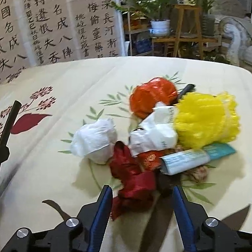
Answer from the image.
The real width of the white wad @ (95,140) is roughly 0.041 metres.
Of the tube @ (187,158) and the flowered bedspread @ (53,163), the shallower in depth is the tube.
